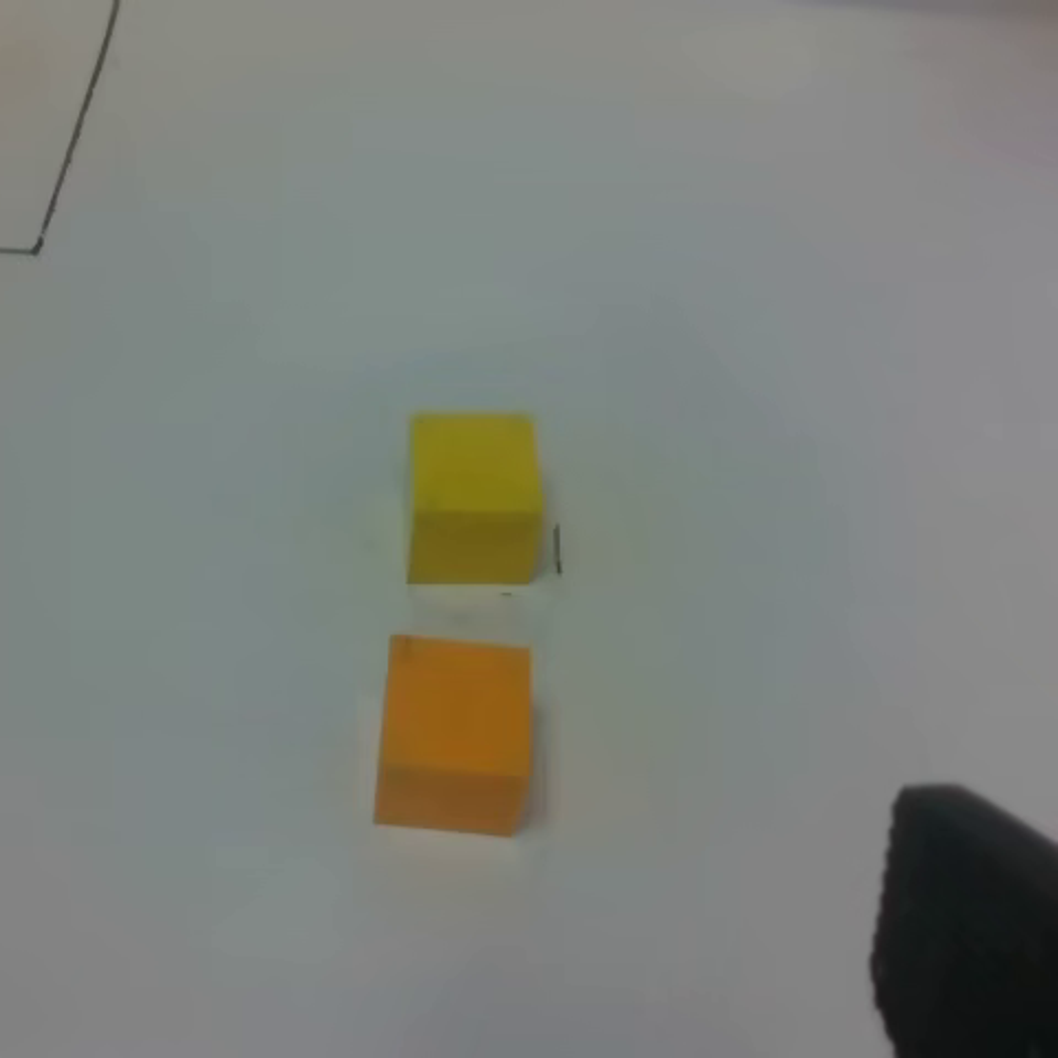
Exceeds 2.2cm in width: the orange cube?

yes

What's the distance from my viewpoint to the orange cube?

roughly 35.6cm

